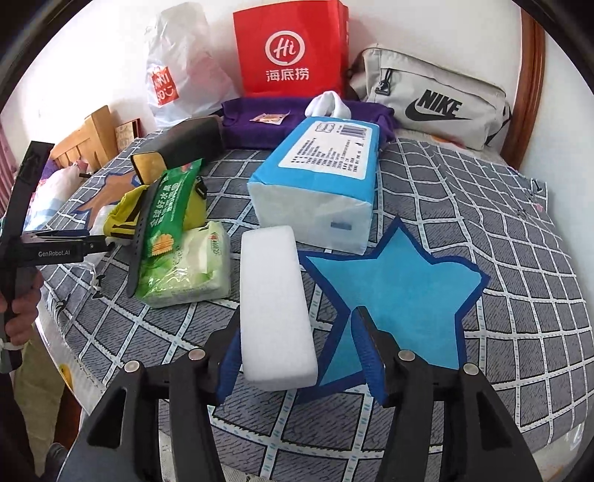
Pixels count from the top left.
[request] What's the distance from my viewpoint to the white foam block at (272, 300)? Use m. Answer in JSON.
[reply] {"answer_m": 0.103}
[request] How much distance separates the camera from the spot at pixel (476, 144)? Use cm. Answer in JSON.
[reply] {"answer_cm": 34.3}
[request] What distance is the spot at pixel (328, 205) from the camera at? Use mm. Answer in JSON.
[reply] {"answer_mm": 149}
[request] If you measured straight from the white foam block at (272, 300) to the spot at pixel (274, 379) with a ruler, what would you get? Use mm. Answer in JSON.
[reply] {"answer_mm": 36}
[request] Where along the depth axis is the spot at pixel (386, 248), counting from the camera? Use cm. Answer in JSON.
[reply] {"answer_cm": 17.8}
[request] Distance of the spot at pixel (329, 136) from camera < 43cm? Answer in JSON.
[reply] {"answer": true}
